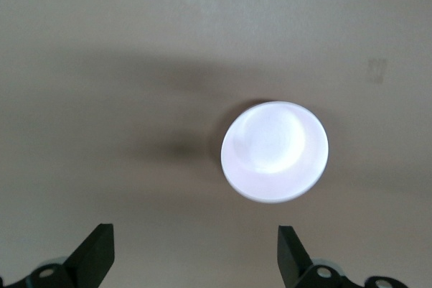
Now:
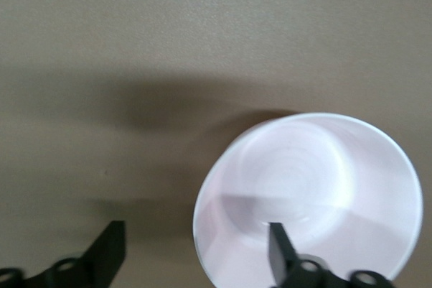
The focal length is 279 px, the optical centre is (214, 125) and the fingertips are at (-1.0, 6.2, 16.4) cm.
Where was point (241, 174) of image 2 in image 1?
[244, 132]
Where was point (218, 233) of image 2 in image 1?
[232, 160]
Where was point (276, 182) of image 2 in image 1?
[263, 135]
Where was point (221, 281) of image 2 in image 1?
[234, 183]
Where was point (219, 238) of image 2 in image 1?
[232, 163]
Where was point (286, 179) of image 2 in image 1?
[268, 135]
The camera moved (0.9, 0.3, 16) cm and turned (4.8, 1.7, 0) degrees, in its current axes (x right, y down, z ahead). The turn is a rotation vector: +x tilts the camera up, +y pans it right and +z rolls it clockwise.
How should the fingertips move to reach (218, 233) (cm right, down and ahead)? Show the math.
In image 1: (232, 160)
Lens distortion: small
With the camera's turn undone = (232, 160) rotated by (-4.8, -1.7, 0) degrees = (224, 184)
Disparity in y = 184 - 233 = -49 px
Pixels from centre = 184 - 125 = 59 px
Depth = (focal length × move down - pixels from centre × move ahead) / disparity = (279 × 0.3 - 59 × 16) / (-49) = (83.7 - 944) / (-49) = -860.3 / (-49) = 17.6 cm
Right of the camera = (x - centre x) × depth / focal length = (218 - 214) × 17.6 / 279 = 0.3 cm
Down from the camera = (y - centre y) × depth / focal length = (233 - 125) × 17.6 / 279 = 6.8 cm
From the fingertips = (right, down, depth) - fingertips = (0.3, 6.8, 17.6) - (-1.0, 6.2, 16.4) = (1.3, 0.6, 1.2) cm
If I closed now, would that point be between the fingertips? maybe
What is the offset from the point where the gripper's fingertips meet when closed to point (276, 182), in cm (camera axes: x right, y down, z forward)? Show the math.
In image 1: (263, 135)
Lens distortion: small
With the camera's turn undone = (263, 135) rotated by (-4.8, -1.7, 0) degrees = (255, 158)
Disparity in y = 158 - 182 = -24 px
Pixels from centre = 158 - 125 = 33 px
Depth = (focal length × move down - pixels from centre × move ahead) / disparity = (279 × 0.3 - 33 × 16) / (-24) = (83.7 - 528) / (-24) = -444.3 / (-24) = 18.5 cm
Right of the camera = (x - centre x) × depth / focal length = (276 - 214) × 18.5 / 279 = 4.1 cm
Down from the camera = (y - centre y) × depth / focal length = (182 - 125) × 18.5 / 279 = 3.8 cm
From the fingertips = (right, down, depth) - fingertips = (4.1, 3.8, 18.5) - (-1.0, 6.2, 16.4) = (5.1, -2.4, 2.1) cm
If I closed now, would that point be between the fingertips? no
